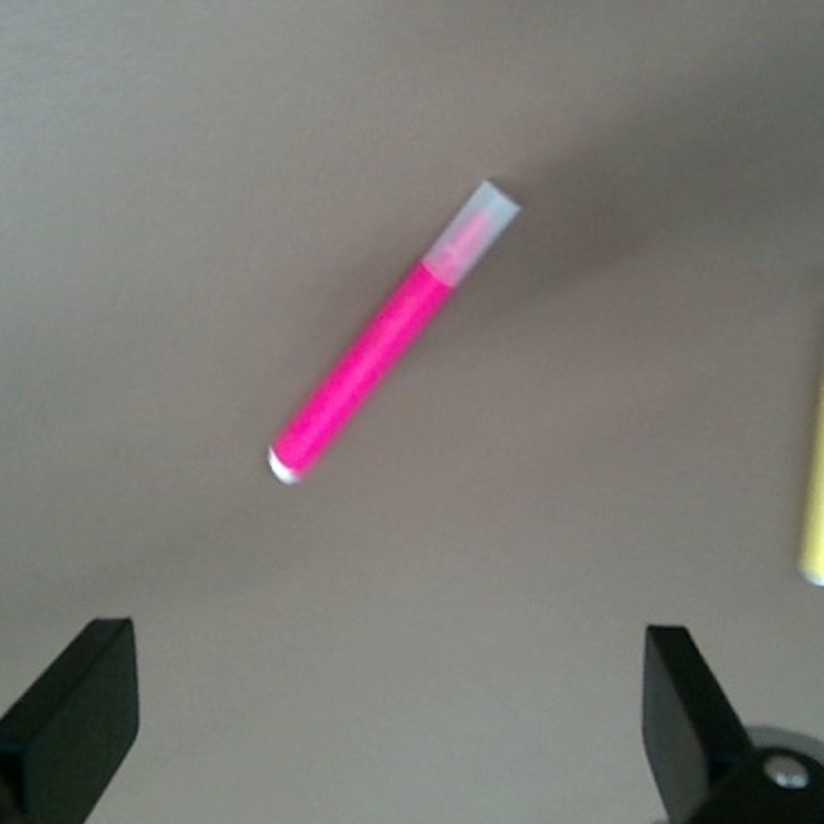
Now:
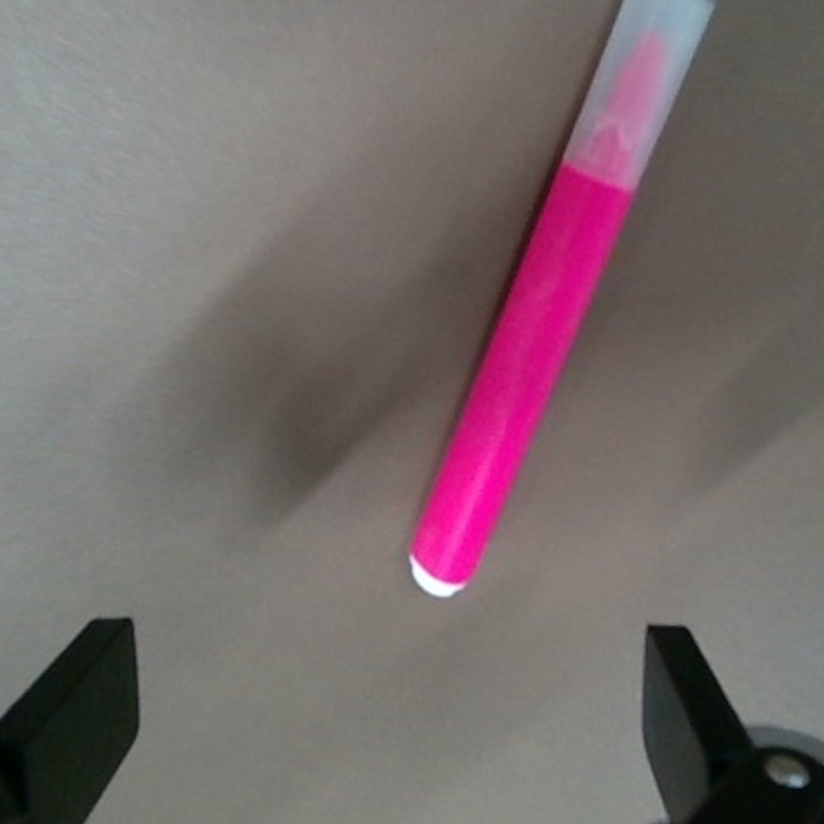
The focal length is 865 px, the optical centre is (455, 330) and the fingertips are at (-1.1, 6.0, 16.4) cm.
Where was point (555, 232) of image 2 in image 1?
[408, 295]
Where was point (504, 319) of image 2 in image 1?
[366, 331]
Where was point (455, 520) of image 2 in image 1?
[306, 435]
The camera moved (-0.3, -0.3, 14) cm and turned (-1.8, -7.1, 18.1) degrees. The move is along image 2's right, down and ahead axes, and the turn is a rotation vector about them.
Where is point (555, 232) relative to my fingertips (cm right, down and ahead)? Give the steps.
Same point in image 1: (408, 295)
Lens distortion: small
Without the rotation = (408, 295) rotated by (1.8, 7.1, -18.1) degrees = (501, 268)
Parallax in x = 501 - 555 = -54 px
Pixels from centre = 501 - 455 = 46 px
Depth = (focal length * move right - pixels from centre * move ahead) / parallax = (865 * (-0.3) - 46 * 14) / (-54) = (-259.5 - 644) / (-54) = -903.5 / (-54) = 16.7 cm
Right of the camera = (x - centre x) * depth / focal length = (555 - 455) * 16.7 / 865 = 1.9 cm
Down from the camera = (y - centre y) * depth / focal length = (232 - 330) * 16.7 / 865 = -1.9 cm
From the fingertips = (right, down, depth) - fingertips = (1.9, -1.9, 16.7) - (-1.1, 6.0, 16.4) = (3.0, -7.9, 0.3) cm
Would closing now pinch that exact spot? no
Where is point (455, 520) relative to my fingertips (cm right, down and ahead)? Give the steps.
Same point in image 1: (306, 435)
Lens distortion: small
Without the rotation = (306, 435) rotated by (1.8, 7.1, -18.1) degrees = (448, 431)
Parallax in y = 431 - 520 = -89 px
Pixels from centre = 431 - 330 = 101 px
Depth = (focal length * move down - pixels from centre * move ahead) / parallax = (865 * (-0.3) - 101 * 14) / (-89) = (-259.5 - 1414) / (-89) = -1673.5 / (-89) = 18.8 cm
Right of the camera = (x - centre x) * depth / focal length = (455 - 455) * 18.8 / 865 = 0.0 cm
Down from the camera = (y - centre y) * depth / focal length = (520 - 330) * 18.8 / 865 = 4.1 cm
From the fingertips = (right, down, depth) - fingertips = (0.0, 4.1, 18.8) - (-1.1, 6.0, 16.4) = (1.1, -1.9, 2.4) cm
Would closing now pinch that exact spot? no
